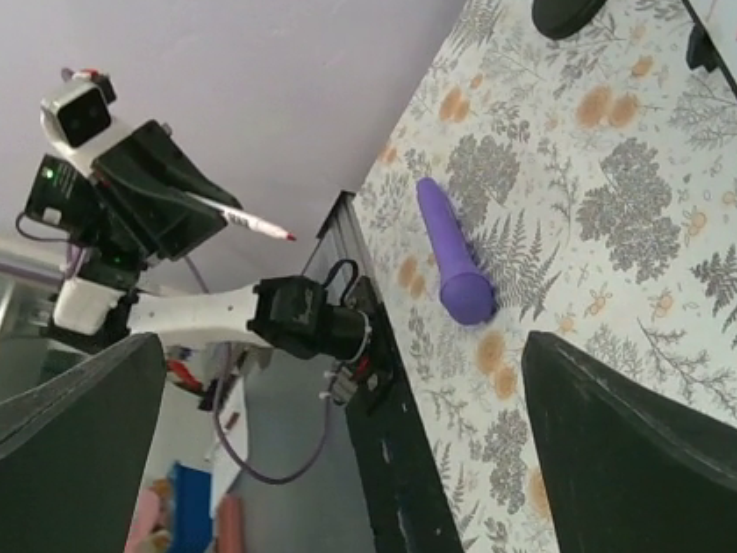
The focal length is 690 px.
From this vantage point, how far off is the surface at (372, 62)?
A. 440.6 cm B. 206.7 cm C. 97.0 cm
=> C
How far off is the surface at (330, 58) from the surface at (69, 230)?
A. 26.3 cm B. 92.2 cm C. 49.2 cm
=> C
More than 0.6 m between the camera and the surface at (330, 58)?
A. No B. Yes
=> B
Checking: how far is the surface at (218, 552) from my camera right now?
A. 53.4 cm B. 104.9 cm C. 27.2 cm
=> B
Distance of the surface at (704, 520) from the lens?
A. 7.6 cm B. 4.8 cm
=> A
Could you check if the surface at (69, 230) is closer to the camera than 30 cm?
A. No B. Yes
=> A
